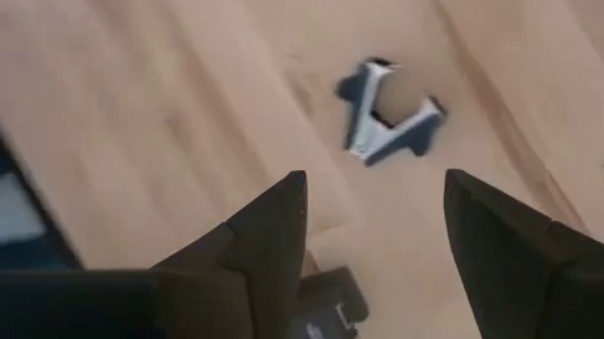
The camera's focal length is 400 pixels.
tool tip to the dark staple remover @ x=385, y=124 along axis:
9 centimeters
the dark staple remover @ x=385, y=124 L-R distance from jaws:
1 centimeter right
